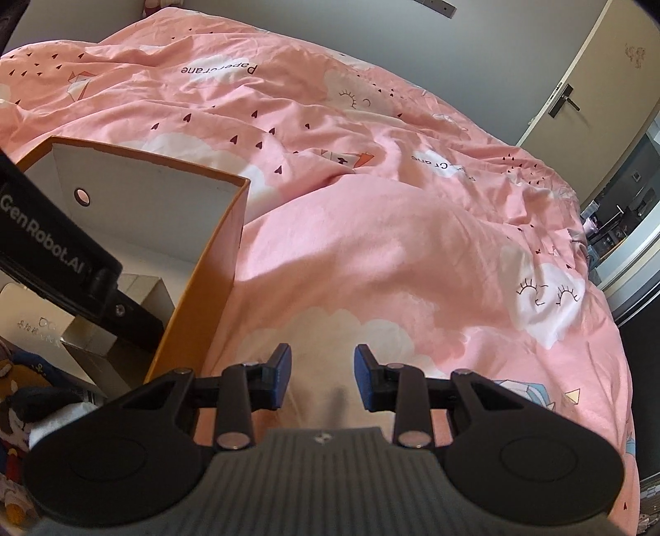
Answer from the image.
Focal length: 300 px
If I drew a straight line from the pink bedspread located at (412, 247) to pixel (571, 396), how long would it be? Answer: Close to 9.7 inches.
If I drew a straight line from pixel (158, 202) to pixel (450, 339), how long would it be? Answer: Close to 10.9 inches.
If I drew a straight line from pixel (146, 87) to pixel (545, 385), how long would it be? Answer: Close to 28.3 inches.
